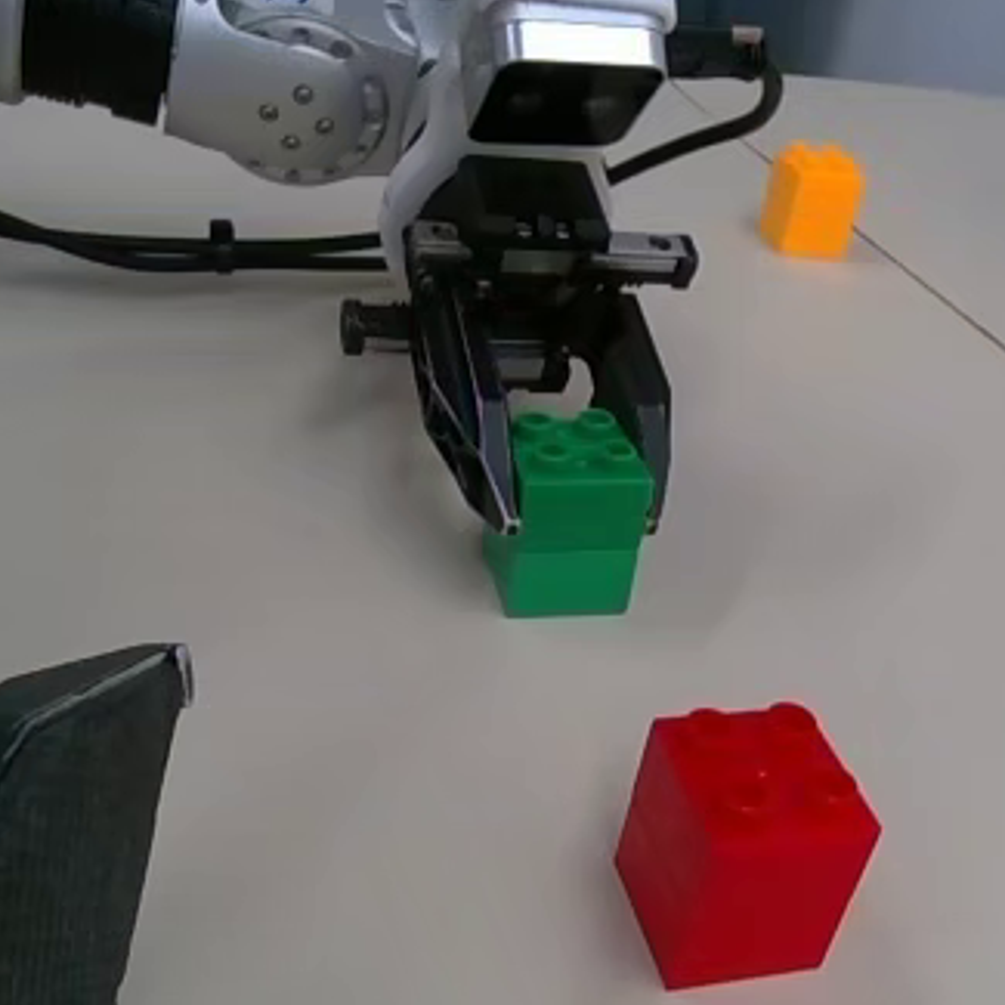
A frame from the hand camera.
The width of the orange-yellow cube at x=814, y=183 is 4.0 cm.
